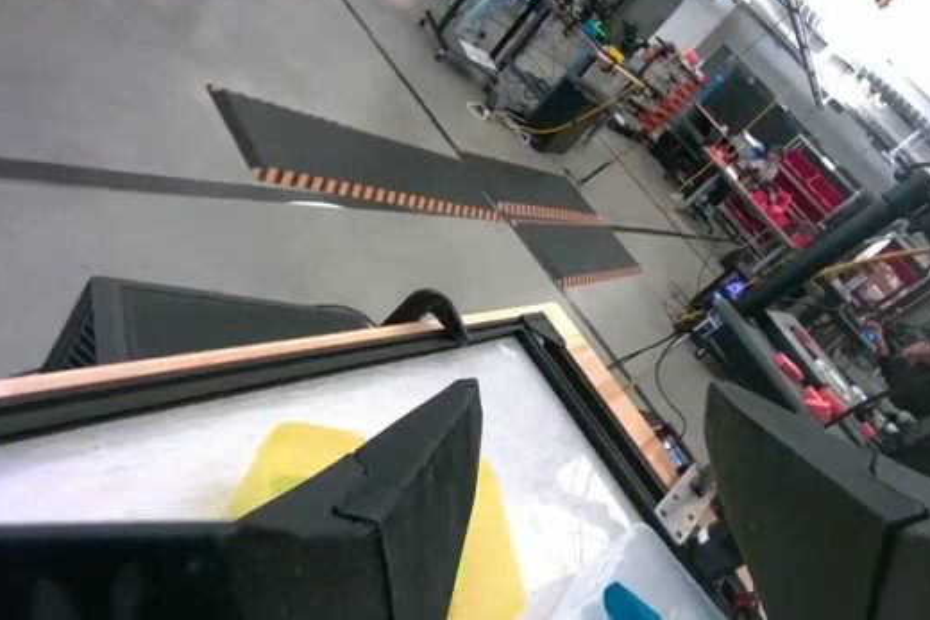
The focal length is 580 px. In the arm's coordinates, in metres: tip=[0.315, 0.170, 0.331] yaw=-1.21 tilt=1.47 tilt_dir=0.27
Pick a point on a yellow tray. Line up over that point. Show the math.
Yellow tray: at (301, 447)
Spot straight below the gripper: below the picture
Error right in the picture ≈ 0.001 m
Error up in the picture ≈ 0.203 m
Picture right, in the arm's axes = (cos(yaw), sin(yaw)) = (cos(-1.21), sin(-1.21)) = (0.353, -0.936)
Picture up, in the arm's axes = (-sin(yaw), cos(yaw)) = (0.936, 0.353)
Move = error right × picture right + error up × picture up = 0.001 × (0.353, -0.936) + 0.203 × (0.936, 0.353) = (0.190, 0.071) m
Target = tip + move = (0.315, 0.170) + (0.190, 0.071) = (0.505, 0.241) m
Length of the move = √(0.190² + 0.071²) = 0.203 m
Lined up to begin with (within 0.02 m)? 0.203 ≥ 0.02, so no
